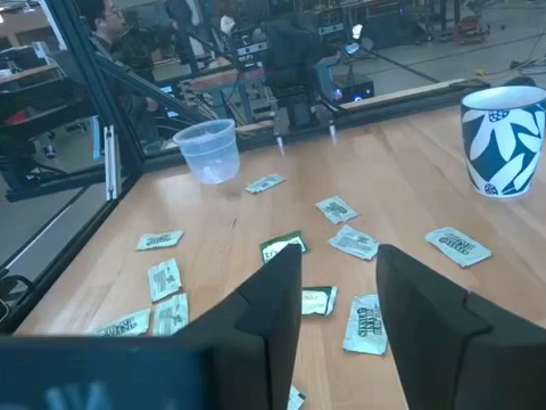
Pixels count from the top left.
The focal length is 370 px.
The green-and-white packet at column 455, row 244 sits 29.1 cm from the gripper's fingertips.
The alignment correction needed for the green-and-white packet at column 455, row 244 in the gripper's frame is 13.6 cm to the right and 11.0 cm down.
